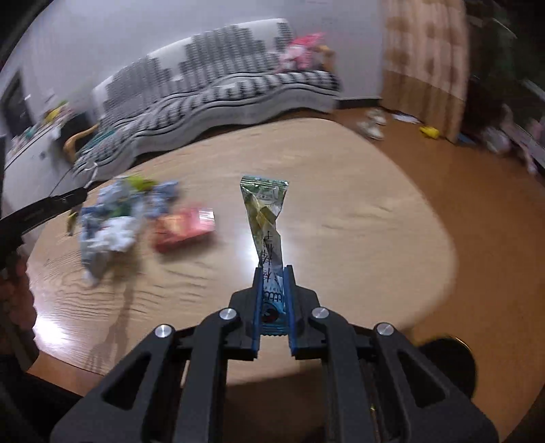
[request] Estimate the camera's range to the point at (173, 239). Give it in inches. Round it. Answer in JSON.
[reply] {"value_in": 10}
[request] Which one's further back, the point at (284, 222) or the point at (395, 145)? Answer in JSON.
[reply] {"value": "point at (395, 145)"}
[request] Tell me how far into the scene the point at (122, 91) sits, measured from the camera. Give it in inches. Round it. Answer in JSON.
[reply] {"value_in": 39}
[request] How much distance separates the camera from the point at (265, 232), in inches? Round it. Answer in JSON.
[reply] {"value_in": 5}
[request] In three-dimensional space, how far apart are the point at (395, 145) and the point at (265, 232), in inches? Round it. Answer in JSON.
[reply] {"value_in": 56}
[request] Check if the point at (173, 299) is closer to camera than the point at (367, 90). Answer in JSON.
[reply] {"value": true}
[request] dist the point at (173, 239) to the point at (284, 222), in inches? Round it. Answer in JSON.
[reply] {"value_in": 6}
